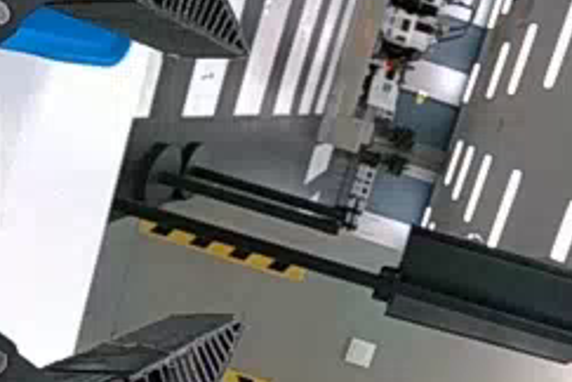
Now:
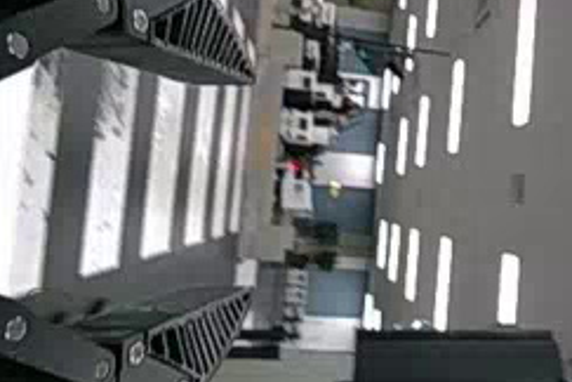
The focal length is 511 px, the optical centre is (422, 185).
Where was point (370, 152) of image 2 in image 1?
[465, 68]
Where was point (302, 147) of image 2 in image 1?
[399, 48]
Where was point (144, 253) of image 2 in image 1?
[237, 112]
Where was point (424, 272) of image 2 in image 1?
[487, 198]
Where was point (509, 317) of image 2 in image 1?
[560, 255]
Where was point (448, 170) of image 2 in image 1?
[537, 105]
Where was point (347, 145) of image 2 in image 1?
[443, 56]
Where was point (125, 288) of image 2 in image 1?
[214, 138]
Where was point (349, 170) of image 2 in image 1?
[439, 83]
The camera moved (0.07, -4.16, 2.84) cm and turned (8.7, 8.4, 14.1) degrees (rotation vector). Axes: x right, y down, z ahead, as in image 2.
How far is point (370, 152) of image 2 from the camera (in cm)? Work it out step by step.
In image 1: (465, 68)
Lens distortion: small
Without the rotation = (465, 68) rotated by (-8.7, -8.4, -14.1) degrees = (371, 149)
Shift in y = 149 − 152 = -3 px, too small to triangulate
Depth by eye ≈ 1177.4 cm
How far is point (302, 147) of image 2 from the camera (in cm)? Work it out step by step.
In image 1: (399, 48)
Lens distortion: small
Without the rotation = (399, 48) rotated by (-8.7, -8.4, -14.1) degrees = (302, 145)
Shift in y = 145 − 147 = -2 px, too small to triangulate
Depth by eye ≈ 977.8 cm
